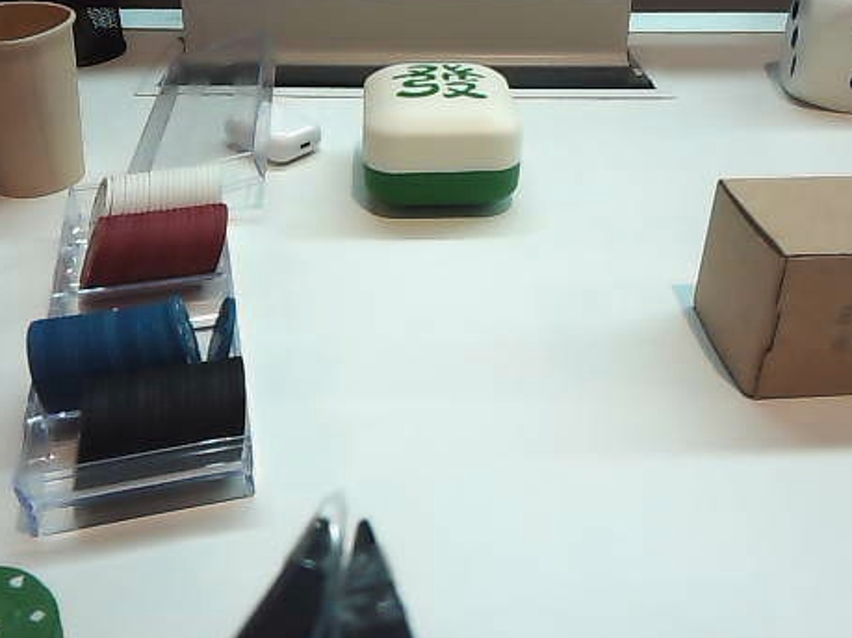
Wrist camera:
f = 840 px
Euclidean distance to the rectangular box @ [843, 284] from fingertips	27.6 centimetres
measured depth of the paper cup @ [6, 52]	43.5 centimetres
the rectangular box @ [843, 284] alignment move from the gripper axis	right 16.4 centimetres and down 9.5 centimetres
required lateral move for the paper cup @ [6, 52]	left
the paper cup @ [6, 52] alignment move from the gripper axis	left 20.7 centimetres and down 5.7 centimetres
